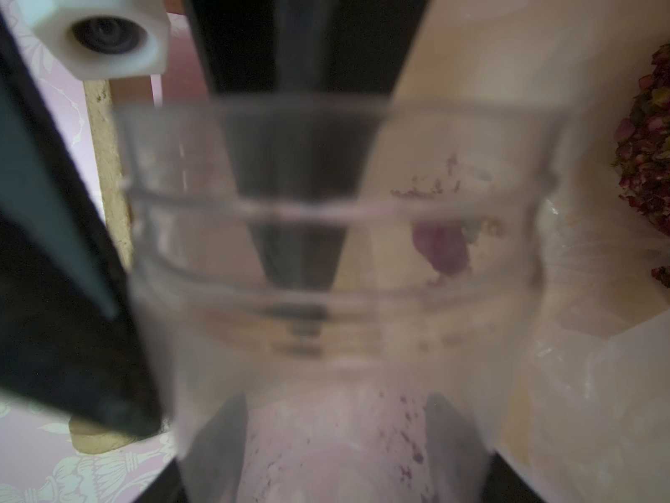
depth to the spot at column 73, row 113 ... 14in
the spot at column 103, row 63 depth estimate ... 4in
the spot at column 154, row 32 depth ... 4in
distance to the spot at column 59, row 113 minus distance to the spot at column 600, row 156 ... 4in
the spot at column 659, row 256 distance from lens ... 9in
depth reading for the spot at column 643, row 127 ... 9in
